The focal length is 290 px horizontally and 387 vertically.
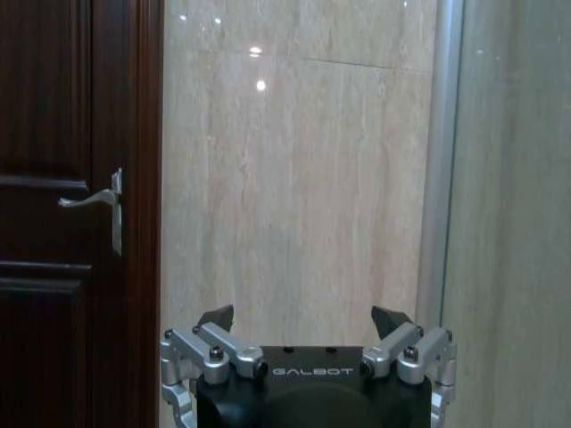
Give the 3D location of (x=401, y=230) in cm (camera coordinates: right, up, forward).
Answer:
(22.7, -1.7, 57.6)

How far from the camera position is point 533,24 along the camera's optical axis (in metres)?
0.557

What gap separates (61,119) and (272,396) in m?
0.729

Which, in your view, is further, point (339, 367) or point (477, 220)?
point (477, 220)

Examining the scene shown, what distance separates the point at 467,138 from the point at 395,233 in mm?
189

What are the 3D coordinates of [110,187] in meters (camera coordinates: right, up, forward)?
(-0.393, 0.052, 0.629)

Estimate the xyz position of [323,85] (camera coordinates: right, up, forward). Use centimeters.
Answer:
(6.7, 19.2, 54.7)

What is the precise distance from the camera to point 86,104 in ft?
2.021

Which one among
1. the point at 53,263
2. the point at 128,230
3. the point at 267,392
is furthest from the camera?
the point at 53,263

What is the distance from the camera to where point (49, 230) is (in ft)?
2.059

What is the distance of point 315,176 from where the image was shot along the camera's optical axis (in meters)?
0.557

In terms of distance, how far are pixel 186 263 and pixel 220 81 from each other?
0.873ft

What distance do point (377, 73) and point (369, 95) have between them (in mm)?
36

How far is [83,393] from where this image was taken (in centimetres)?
65.5

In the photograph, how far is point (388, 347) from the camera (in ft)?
0.451

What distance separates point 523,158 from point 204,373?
0.698 meters

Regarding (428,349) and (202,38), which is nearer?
(428,349)

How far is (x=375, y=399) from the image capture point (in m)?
0.117

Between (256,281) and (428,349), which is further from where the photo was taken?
(256,281)

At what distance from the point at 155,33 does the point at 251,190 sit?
0.267 meters

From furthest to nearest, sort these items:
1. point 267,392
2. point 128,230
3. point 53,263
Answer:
point 53,263
point 128,230
point 267,392

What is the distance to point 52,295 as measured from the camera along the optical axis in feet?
2.090

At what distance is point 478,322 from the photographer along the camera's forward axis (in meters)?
0.591
